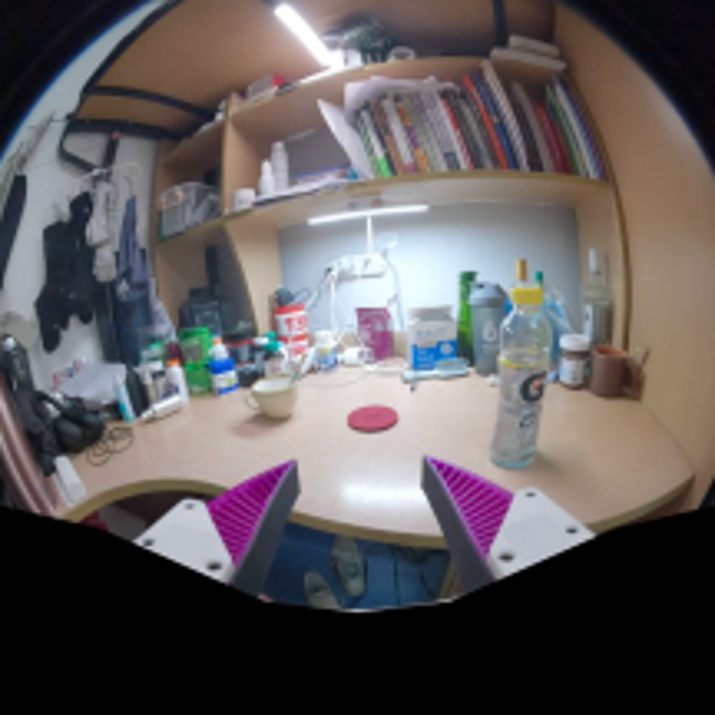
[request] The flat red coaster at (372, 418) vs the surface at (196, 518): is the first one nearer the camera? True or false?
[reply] false
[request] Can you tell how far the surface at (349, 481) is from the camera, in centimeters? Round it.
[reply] The depth is 36 cm.
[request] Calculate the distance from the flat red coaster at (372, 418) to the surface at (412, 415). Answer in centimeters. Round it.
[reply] Approximately 8 cm.
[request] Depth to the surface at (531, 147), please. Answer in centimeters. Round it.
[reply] That's 42 cm.
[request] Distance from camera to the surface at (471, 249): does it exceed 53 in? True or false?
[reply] false
